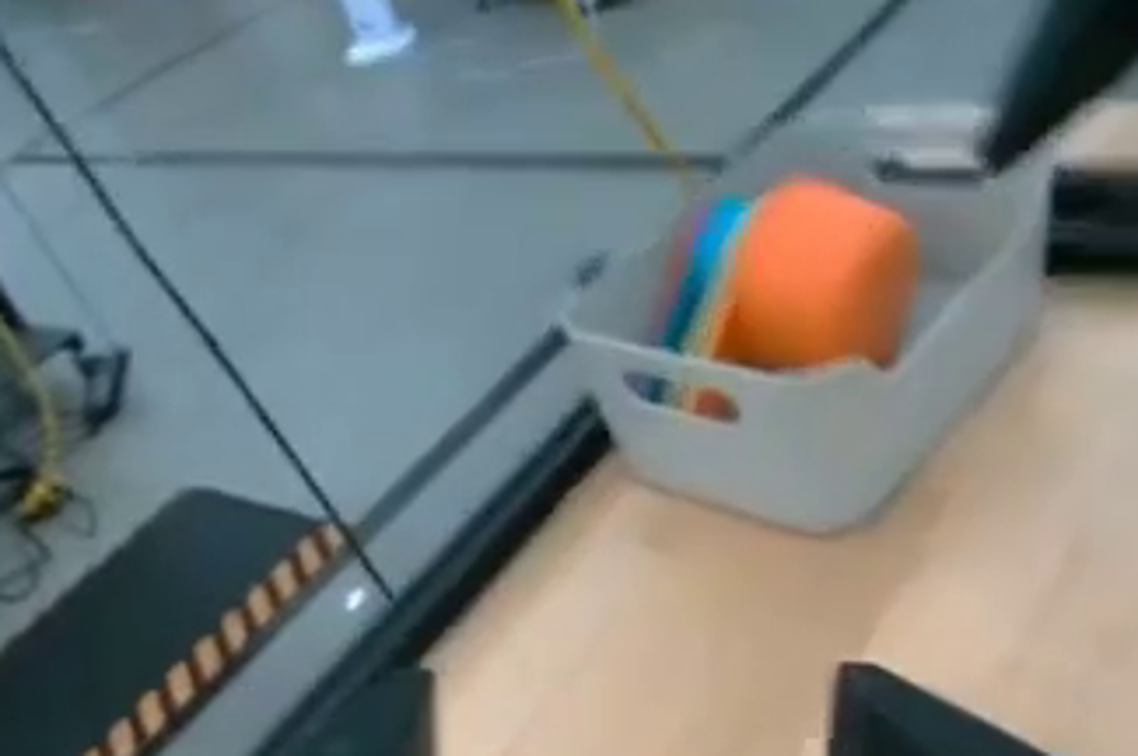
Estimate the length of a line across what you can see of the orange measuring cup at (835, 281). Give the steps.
Physical span ≈ 7.3 cm
Opposite edges: (731, 264), (914, 295)
Span in pixels = √((914 − 731)² + (295 − 264)²) = 186 px
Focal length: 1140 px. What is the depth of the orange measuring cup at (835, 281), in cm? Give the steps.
Distance = focal length × physical span ÷ span in pixels = 1140 × 7.3 ÷ 186 = 44.7 cm
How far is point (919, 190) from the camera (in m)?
0.495
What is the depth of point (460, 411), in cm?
226.3
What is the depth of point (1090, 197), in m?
0.521
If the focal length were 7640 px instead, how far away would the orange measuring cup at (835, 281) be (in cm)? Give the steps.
Distance = focal length × physical span ÷ span in pixels = 7640 × 7.3 ÷ 186 = 299.8 cm
